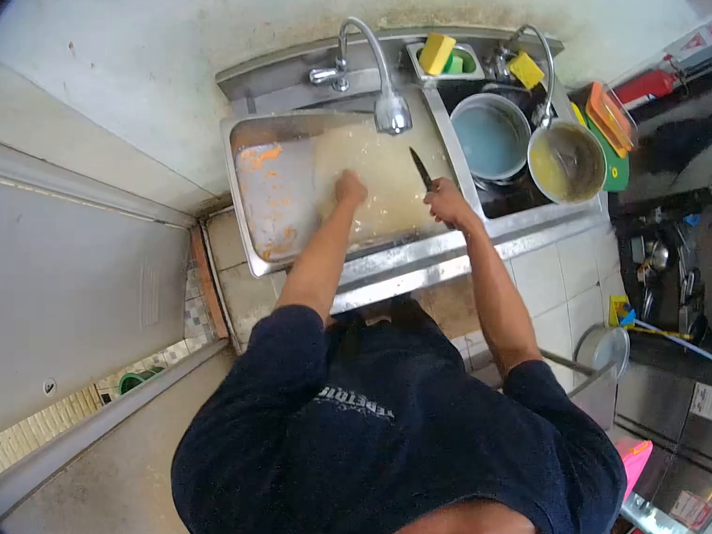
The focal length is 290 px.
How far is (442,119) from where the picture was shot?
0.634 meters

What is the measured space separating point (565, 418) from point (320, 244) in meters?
0.403

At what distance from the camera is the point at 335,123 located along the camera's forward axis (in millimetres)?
665

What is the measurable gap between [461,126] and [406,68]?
0.387 m

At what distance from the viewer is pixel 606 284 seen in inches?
58.23

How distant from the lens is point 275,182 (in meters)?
0.618

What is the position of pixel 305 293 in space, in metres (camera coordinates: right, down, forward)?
(-0.068, 0.035, 0.386)

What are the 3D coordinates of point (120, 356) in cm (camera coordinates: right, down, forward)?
(-105.5, 38.8, 93.1)

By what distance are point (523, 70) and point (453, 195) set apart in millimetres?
575

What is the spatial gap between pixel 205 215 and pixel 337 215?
106.1 cm

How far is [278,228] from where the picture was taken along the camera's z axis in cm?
59.9

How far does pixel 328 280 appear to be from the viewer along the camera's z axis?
42.1 centimetres

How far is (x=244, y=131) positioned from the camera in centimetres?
52.4

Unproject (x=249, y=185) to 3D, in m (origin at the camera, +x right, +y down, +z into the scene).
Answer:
(-0.229, -0.175, 0.580)

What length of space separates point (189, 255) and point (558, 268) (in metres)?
2.106

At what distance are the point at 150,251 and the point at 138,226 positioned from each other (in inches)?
5.02

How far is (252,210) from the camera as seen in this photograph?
0.577 meters

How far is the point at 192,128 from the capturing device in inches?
25.28
